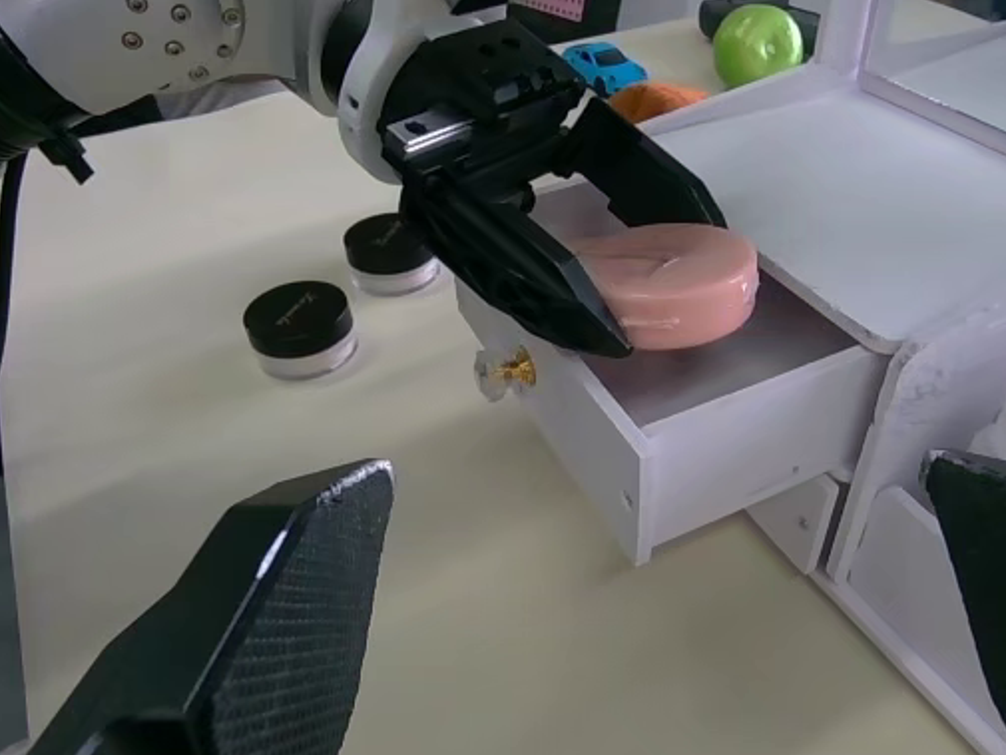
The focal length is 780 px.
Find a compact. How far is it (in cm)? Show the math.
Position in the image: (297, 325)
Edge pixels: (250, 340), (352, 319)
Apparent size = √((352 − 250)² + (340 − 319)²) = 104 px
Actual size ≈ 5.0 cm
Distance from the camera = focal length × actual size / apparent size = 780 × 5.0 / 104 = 37.5 cm
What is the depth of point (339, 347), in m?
0.400
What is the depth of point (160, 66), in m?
0.240
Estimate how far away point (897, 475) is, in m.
0.251
